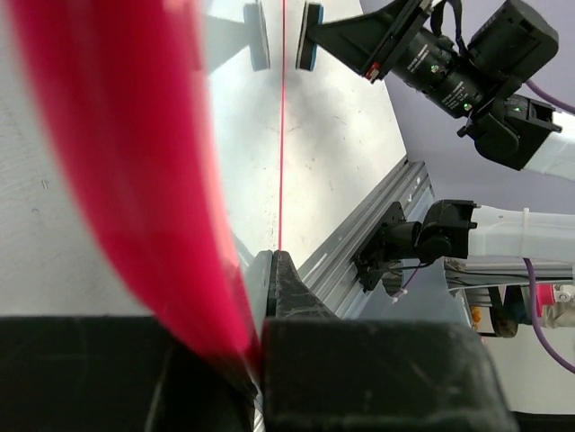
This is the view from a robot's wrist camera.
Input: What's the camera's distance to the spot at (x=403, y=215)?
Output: 69.1 centimetres
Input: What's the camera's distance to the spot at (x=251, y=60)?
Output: 41.8 centimetres
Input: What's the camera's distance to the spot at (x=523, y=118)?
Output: 38.1 centimetres
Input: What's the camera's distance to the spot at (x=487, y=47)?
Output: 35.9 centimetres
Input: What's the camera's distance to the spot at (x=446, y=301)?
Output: 84.3 centimetres
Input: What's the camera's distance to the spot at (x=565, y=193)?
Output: 69.5 centimetres
